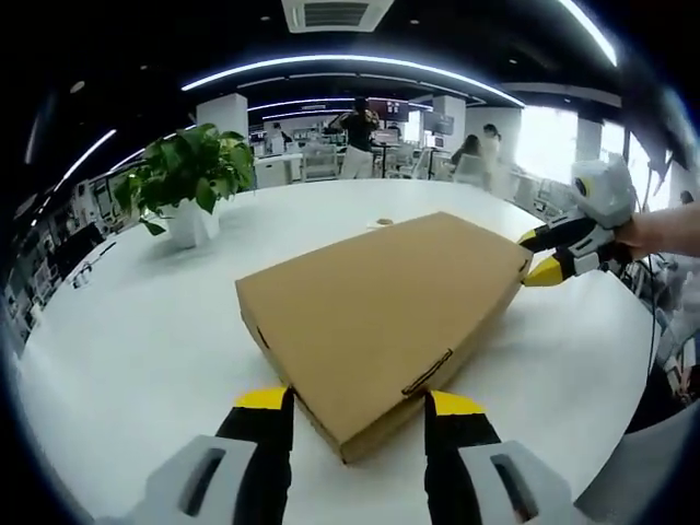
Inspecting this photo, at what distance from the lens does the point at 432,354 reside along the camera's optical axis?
0.12 m

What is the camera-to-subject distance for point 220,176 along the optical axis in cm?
39.9

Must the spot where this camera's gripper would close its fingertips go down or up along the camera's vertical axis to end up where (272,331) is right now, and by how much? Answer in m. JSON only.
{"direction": "up", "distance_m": 0.023}

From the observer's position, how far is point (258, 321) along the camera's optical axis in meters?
0.13

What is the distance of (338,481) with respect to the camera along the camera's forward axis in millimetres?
127

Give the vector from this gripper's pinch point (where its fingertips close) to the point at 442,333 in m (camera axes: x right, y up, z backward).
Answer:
(0.050, 0.023, -0.003)

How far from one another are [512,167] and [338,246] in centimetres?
515.0

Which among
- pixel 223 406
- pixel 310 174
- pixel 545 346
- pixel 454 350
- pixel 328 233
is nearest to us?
pixel 454 350

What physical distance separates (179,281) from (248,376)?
283mm

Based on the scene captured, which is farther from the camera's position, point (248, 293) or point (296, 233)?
point (296, 233)

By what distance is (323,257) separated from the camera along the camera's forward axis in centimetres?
19.0

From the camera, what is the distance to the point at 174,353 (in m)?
0.21

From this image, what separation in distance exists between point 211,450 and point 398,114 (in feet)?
11.45

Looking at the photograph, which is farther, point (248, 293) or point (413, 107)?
point (413, 107)

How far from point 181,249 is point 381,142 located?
120.55 inches

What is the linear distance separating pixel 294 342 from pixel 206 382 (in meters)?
0.16

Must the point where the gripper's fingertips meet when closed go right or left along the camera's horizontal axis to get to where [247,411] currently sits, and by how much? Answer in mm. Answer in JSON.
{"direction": "left", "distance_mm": 46}

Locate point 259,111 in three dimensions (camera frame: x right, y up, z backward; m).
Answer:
(-2.755, 4.767, -4.480)

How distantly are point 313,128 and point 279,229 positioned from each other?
20.921ft

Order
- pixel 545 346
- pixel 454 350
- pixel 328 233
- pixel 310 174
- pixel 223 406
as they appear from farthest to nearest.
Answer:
pixel 310 174
pixel 328 233
pixel 545 346
pixel 223 406
pixel 454 350

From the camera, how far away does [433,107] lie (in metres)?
4.39

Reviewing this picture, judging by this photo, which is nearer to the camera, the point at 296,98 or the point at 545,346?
the point at 545,346

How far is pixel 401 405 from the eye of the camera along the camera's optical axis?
100mm

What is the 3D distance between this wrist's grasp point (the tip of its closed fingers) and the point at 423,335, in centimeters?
4.5

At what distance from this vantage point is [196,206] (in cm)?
40.0

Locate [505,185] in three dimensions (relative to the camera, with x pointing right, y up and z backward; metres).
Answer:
(2.575, 1.784, -3.219)

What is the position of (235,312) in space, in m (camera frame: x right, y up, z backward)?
(-0.169, -0.036, -0.278)
